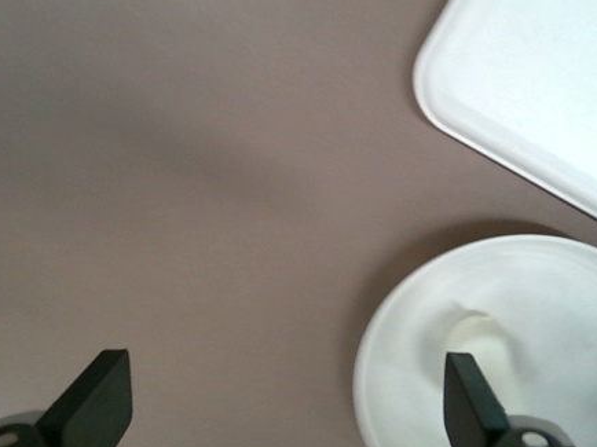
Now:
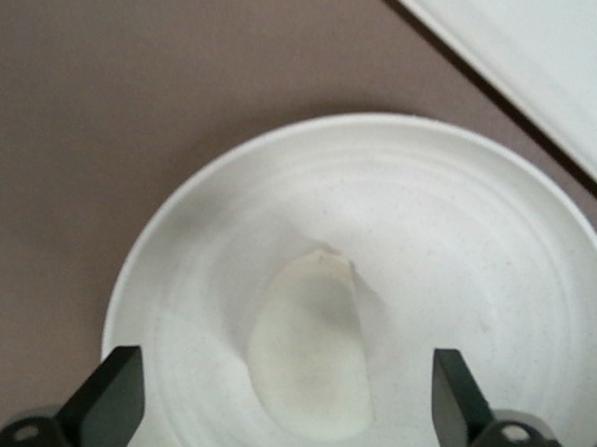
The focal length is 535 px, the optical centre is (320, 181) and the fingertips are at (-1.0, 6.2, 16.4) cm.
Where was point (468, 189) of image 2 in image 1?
[562, 262]
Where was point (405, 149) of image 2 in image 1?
[518, 247]
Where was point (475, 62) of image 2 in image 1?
[552, 186]
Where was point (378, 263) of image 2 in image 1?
[512, 316]
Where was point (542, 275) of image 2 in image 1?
out of view
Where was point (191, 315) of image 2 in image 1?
[399, 365]
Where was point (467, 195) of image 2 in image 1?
[561, 266]
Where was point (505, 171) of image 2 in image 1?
[584, 252]
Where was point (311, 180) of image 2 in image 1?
[460, 273]
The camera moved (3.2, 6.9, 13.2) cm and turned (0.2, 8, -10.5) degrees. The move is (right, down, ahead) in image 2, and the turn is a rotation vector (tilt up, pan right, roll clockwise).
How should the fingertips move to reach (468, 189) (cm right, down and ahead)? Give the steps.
In image 1: (562, 262)
Lens distortion: small
Corrected for the turn = (562, 262) rotated by (-0.2, -8, 10.5) degrees = (460, 294)
Parallax in y = 294 - 189 = 105 px
Pixels from centre = 294 - 181 = 113 px
Depth = (focal length × move down - pixels from centre × move ahead) / parallax = (535 × 6.9 - 113 × 13.2) / 105 = (3691.5 - 1491.6) / 105 = 2199.9 / 105 = 21.0 cm
Right of the camera = (x - centre x) × depth / focal length = (468 - 320) × 21.0 / 535 = 5.8 cm
Down from the camera = (y - centre y) × depth / focal length = (189 - 181) × 21.0 / 535 = 0.3 cm
From the fingertips = (right, down, depth) - fingertips = (5.8, 0.3, 21.0) - (-1.0, 6.2, 16.4) = (6.8, -5.9, 4.6) cm
Between the fingers? no
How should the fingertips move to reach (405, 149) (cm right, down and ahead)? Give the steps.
In image 1: (518, 247)
Lens distortion: small
Corrected for the turn = (518, 247) rotated by (-0.2, -8, 10.5) degrees = (423, 273)
Parallax in y = 273 - 149 = 124 px
Pixels from centre = 273 - 181 = 92 px
Depth = (focal length × move down - pixels from centre × move ahead) / parallax = (535 × 6.9 - 92 × 13.2) / 124 = (3691.5 - 1214.4) / 124 = 2477.1 / 124 = 20.0 cm
Right of the camera = (x - centre x) × depth / focal length = (405 - 320) × 20.0 / 535 = 3.2 cm
Down from the camera = (y - centre y) × depth / focal length = (149 - 181) × 20.0 / 535 = -1.2 cm
From the fingertips = (right, down, depth) - fingertips = (3.2, -1.2, 20.0) - (-1.0, 6.2, 16.4) = (4.2, -7.4, 3.6) cm
Between the fingers? no
